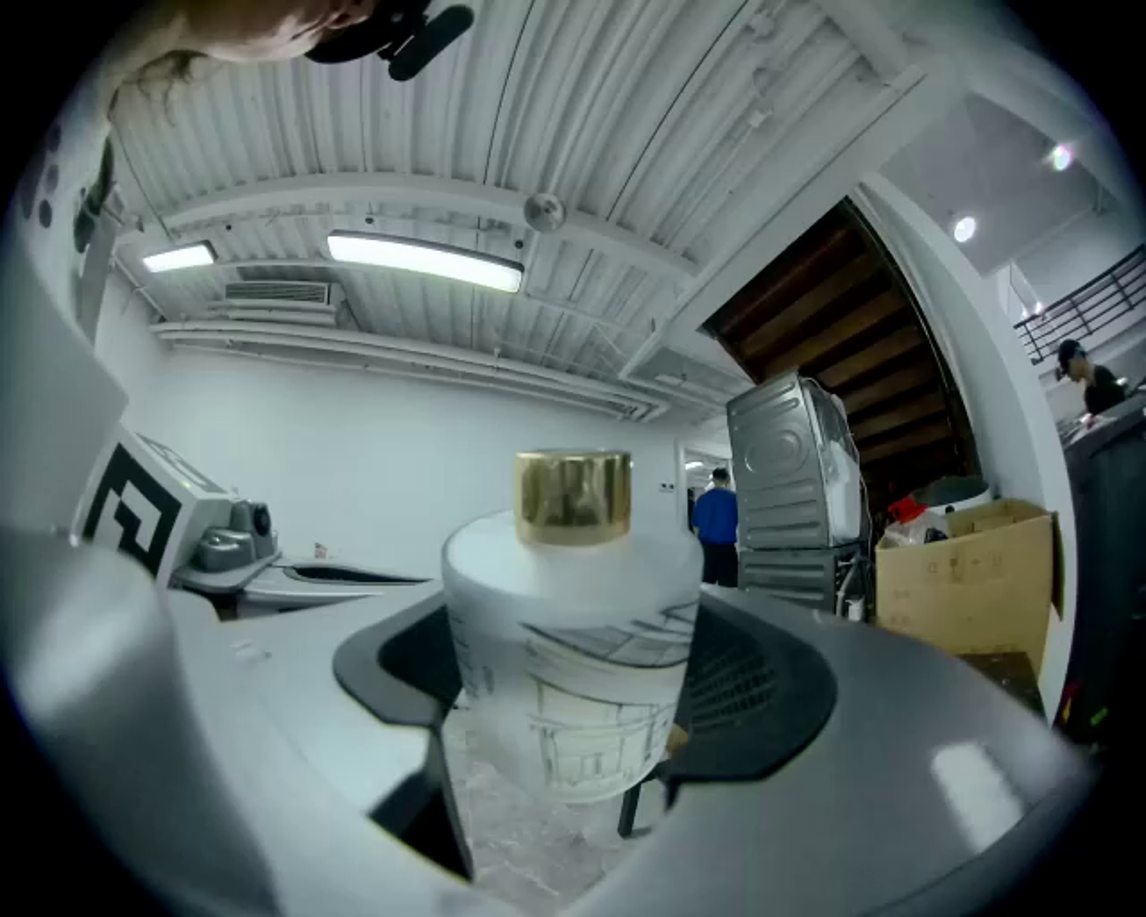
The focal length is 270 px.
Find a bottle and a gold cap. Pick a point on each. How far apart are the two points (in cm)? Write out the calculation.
Bottle: pixel (570, 613), depth ≈ 4.8 cm
Gold cap: pixel (575, 498), depth ≈ 5.9 cm
Gap across the image ≈ 2.1 cm
Depth gap = 5.9 − 4.8 = 1.1 cm
Distance = √(gap across the image² + depth gap²) = √(2.1² + 1.1²) = 2.4 cm
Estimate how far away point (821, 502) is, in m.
0.869
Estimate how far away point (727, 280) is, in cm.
129.7
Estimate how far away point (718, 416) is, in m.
2.924
